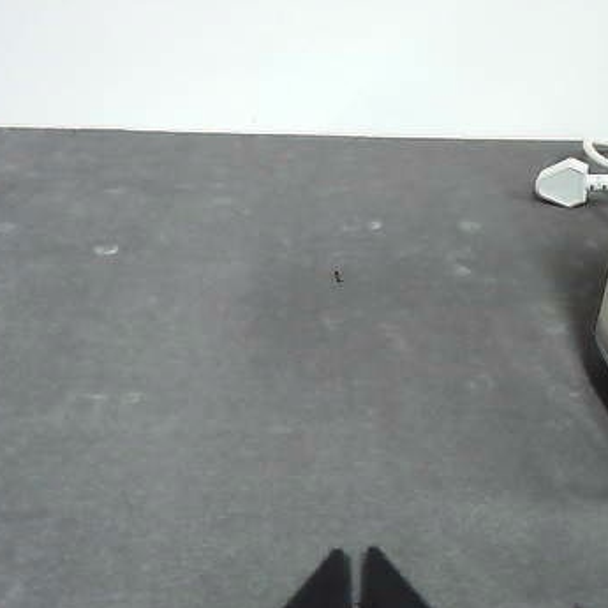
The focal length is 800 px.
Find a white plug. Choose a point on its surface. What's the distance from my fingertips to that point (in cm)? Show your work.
Where the fingertips would meet: pixel (363, 570), depth ≈ 12.3 cm
White plug: pixel (564, 184), depth ≈ 58.9 cm
Ahead = object depth − fingertip depth = 58.9 − 12.3 = 46.6 cm
Right of the fingertips ≈ 15.2 cm
Down from the fingertips ≈ -17.2 cm
Straight-line distance = √(ahead² + right² + down²) = √(46.6² + 15.2² + (-17.2)²) = 51.9 cm
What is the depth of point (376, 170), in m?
0.644
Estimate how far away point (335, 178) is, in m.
0.624
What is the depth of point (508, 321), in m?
0.441
